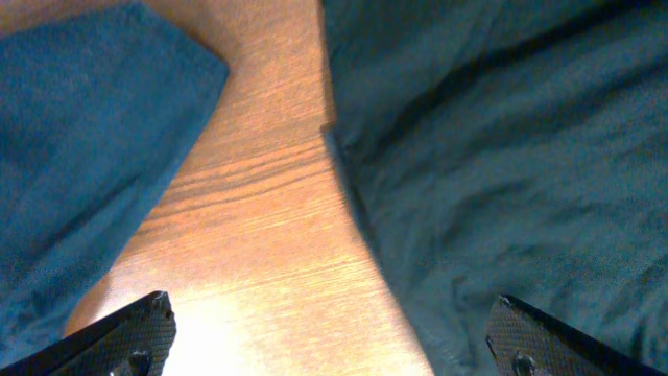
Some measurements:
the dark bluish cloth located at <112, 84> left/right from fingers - 16.6 centimeters left
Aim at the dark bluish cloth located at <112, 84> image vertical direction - Up
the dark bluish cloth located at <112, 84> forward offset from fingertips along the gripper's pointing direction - 18.9 centimeters
